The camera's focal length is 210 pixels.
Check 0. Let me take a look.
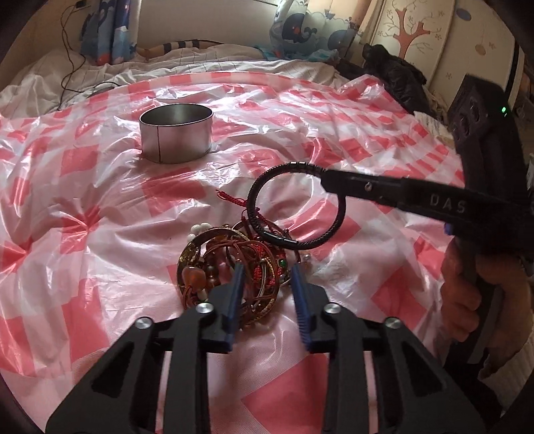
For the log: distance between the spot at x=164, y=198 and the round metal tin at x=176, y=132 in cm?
8 cm
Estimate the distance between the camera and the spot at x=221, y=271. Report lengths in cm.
14 cm
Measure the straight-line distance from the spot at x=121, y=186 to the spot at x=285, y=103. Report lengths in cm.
44 cm
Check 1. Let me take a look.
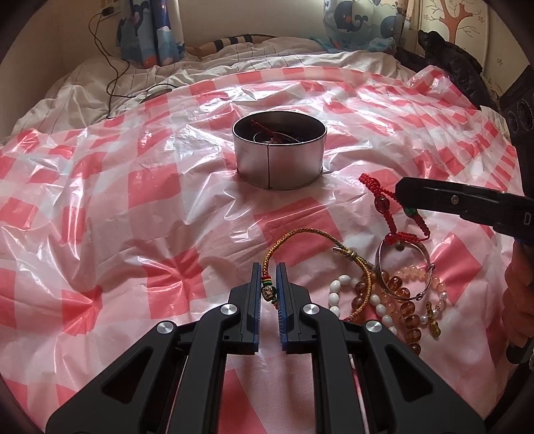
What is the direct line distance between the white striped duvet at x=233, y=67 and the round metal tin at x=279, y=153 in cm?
57 cm
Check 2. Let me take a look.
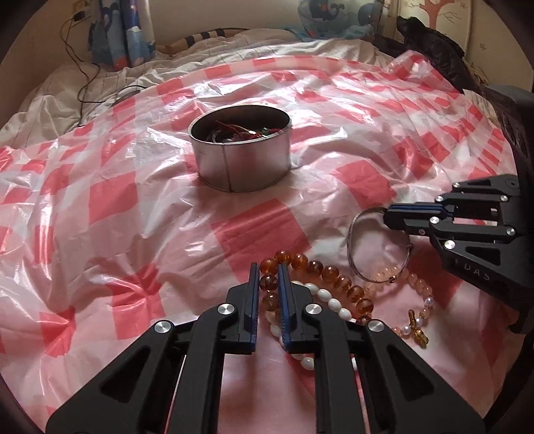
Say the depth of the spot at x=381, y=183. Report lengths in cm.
18 cm
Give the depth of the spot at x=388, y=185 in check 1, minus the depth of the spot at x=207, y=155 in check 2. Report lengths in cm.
3 cm
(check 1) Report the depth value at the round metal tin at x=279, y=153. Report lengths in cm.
18 cm
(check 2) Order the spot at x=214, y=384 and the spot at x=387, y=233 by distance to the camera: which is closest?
the spot at x=214, y=384
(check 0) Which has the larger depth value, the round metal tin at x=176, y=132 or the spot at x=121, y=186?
the round metal tin at x=176, y=132
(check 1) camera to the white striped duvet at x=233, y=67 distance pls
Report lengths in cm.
53 cm
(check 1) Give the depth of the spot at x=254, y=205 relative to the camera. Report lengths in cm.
18 cm
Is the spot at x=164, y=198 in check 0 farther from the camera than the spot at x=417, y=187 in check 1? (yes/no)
yes
